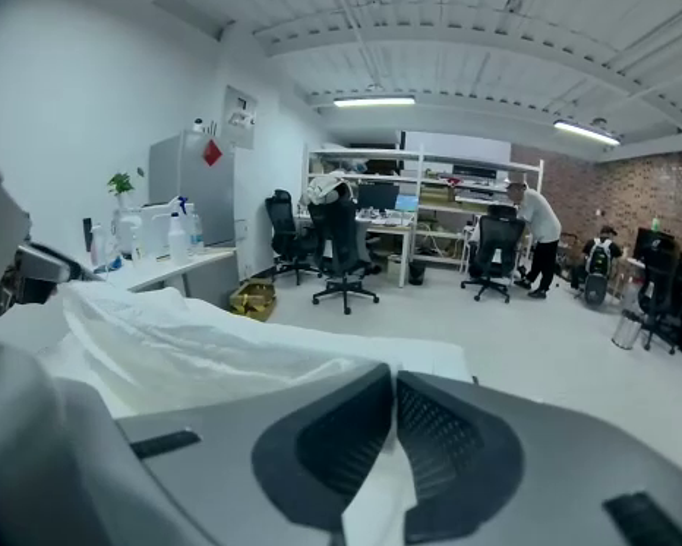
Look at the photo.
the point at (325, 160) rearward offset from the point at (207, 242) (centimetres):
214
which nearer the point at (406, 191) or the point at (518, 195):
point at (518, 195)
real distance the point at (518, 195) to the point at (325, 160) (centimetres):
325
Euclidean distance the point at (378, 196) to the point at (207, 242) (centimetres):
222
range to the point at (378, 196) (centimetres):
299
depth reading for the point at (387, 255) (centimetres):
331
